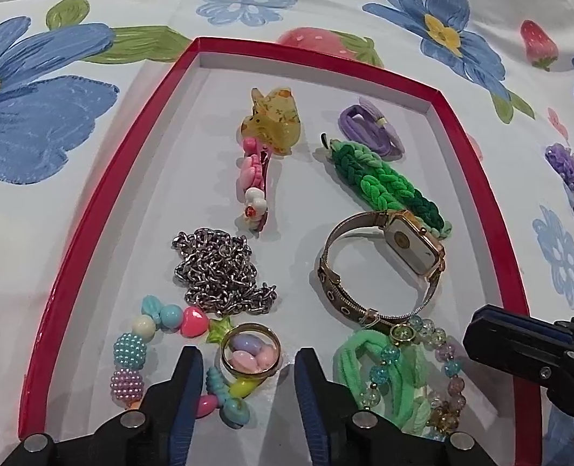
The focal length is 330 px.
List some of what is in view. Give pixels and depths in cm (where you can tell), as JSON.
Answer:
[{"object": "watch", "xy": [388, 264], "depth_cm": 16.9}, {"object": "ring", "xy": [250, 359]}, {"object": "tray", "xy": [504, 253], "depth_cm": 16.4}]

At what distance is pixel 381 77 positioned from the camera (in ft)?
0.839

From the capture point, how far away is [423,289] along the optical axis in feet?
0.538

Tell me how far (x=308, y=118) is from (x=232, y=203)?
0.099m

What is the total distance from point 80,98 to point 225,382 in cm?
19.8

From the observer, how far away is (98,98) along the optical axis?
184 millimetres

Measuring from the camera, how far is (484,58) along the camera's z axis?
0.441 metres

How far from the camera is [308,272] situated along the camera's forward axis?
0.511 ft

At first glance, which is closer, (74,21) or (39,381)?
(39,381)

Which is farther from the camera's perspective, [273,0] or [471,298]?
[273,0]

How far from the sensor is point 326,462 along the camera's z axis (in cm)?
6.5

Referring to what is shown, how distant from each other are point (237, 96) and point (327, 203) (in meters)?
0.108

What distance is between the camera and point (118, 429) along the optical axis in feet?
0.208

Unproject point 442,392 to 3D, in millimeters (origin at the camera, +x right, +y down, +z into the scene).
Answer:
(74, 70, 128)

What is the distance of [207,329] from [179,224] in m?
0.054

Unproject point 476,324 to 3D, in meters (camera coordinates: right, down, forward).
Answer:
(0.079, 0.034, 0.117)

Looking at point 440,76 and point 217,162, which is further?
point 440,76

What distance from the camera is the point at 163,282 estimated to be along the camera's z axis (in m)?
0.134
